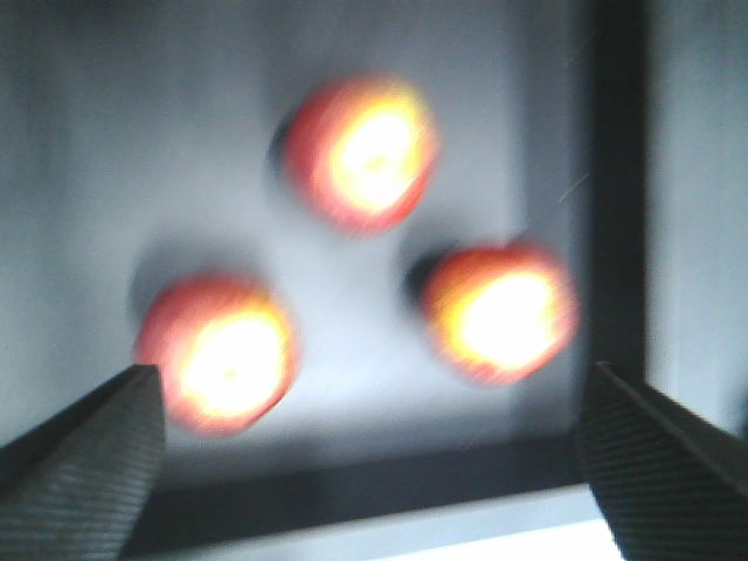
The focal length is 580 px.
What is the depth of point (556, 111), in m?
0.35
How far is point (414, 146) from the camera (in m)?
0.26
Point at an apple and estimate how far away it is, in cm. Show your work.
Location: (216, 336)
Edges: (178, 281), (258, 417)
Apparent size = √((258 - 178)² + (417 - 281)²) = 158 px
Real size ≈ 7.0 cm
Depth = focal length · real size / apparent size = 580 · 7.0 / 158 = 25.7 cm
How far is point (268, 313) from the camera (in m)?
0.25
